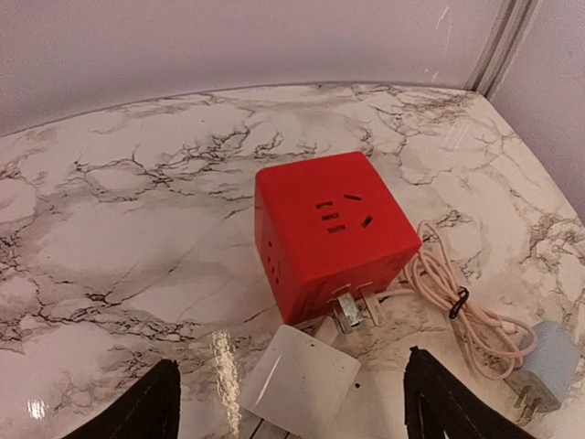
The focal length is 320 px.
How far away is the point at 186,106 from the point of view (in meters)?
0.264

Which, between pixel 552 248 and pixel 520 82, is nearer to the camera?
pixel 552 248

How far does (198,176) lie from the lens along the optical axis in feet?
0.706

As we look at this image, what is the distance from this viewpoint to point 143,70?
0.265 meters

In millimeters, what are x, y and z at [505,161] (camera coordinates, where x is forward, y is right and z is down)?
(264, 226, -57)

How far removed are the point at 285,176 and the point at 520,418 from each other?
201mm

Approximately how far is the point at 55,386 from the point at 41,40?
0.285m

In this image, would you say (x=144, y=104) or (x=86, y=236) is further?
(x=144, y=104)

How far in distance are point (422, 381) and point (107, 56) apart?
331 millimetres

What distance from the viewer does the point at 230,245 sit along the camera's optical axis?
185 mm

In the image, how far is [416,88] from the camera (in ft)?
1.065

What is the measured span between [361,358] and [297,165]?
0.343ft

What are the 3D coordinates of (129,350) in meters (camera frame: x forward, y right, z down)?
(0.142, -0.082, 0.070)

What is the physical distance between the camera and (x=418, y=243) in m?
0.127

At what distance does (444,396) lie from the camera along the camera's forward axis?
65mm

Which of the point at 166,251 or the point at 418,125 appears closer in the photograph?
the point at 166,251

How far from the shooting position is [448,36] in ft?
0.995

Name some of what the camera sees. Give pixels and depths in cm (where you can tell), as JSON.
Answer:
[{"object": "red cube socket", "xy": [329, 232], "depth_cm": 12.8}, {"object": "pale pink cable", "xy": [442, 285]}, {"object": "small plug", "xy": [352, 308], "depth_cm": 14.1}, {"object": "white rounded block", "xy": [297, 380], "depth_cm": 11.9}, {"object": "grey-blue charger", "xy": [542, 366], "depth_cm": 12.3}]
